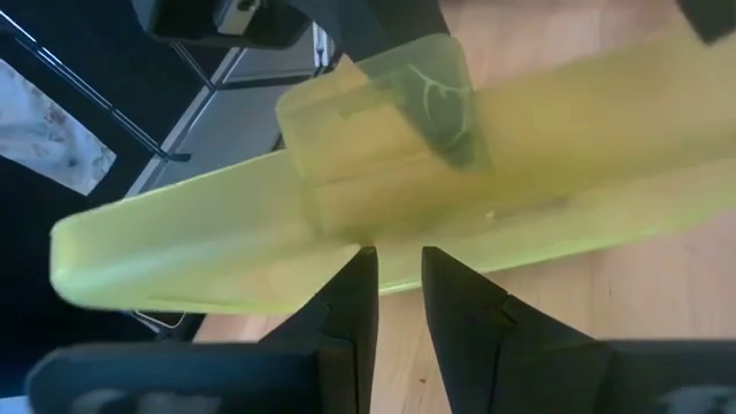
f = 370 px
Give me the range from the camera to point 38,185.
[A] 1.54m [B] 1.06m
[A]
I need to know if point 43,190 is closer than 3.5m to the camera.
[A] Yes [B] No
[A]
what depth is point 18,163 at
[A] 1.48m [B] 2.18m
[A]
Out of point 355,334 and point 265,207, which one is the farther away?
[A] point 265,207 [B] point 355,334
[A]
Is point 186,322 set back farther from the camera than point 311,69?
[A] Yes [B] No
[B]
